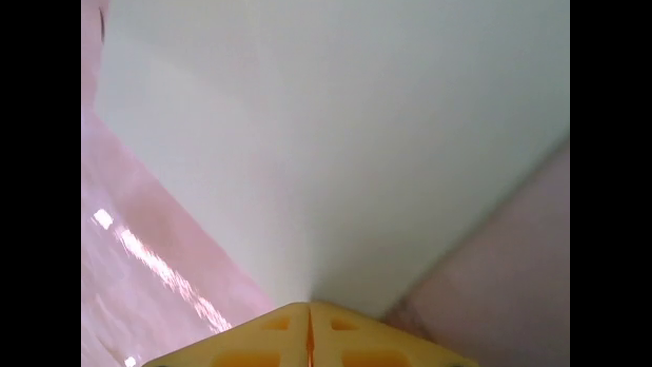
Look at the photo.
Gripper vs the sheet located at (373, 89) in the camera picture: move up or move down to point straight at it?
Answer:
up
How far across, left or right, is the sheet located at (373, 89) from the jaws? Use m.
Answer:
right by 0.010 m
